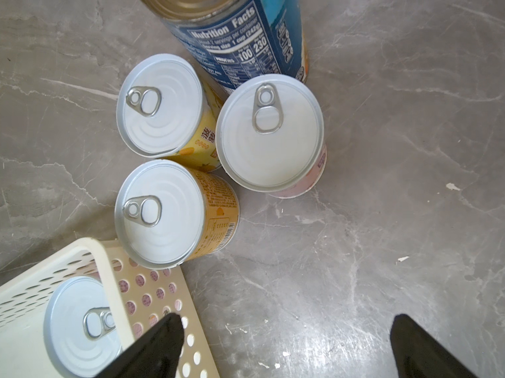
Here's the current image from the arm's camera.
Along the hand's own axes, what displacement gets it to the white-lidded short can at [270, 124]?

The gripper should go 0.9 cm left, 6.2 cm up and 9.8 cm forward.

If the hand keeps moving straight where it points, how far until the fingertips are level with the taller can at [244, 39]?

Roughly 8.7 cm ahead of the tips.

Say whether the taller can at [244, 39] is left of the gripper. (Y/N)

Y.

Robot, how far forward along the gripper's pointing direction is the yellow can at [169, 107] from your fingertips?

About 11.8 cm.

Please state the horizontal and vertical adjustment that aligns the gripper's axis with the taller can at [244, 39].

To line the gripper up with the taller can at [244, 39] in its own frame, it should move 2.2 cm left and 10.7 cm up.

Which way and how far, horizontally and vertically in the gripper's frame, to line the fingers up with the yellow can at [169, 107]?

To line the gripper up with the yellow can at [169, 107] in its own frame, it should move 8.8 cm left and 7.0 cm up.

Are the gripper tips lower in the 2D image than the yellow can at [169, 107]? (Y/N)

Y.

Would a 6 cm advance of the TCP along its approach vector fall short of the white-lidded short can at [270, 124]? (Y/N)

Y.

